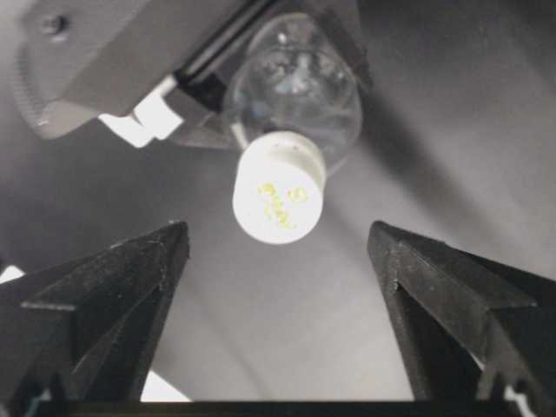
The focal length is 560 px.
**Question:** Is the surface at [85, 63] or the surface at [413, 98] the nearer one?
**Answer:** The surface at [85, 63] is closer.

**Question:** Is the surface at [309, 235] or the bottle cap near [280, 188] the nearer one?
**Answer:** The bottle cap near [280, 188] is closer.

**Question:** Is the surface at [376, 322] or the surface at [151, 80] the nearer one?
**Answer:** The surface at [151, 80] is closer.

**Question:** Is the surface at [69, 123] or the surface at [227, 345] the nearer one?
**Answer:** The surface at [69, 123] is closer.

**Question:** What is the Euclidean distance between the surface at [227, 345] and the bottle cap near [280, 188]?
**Answer:** Looks like 0.34m.

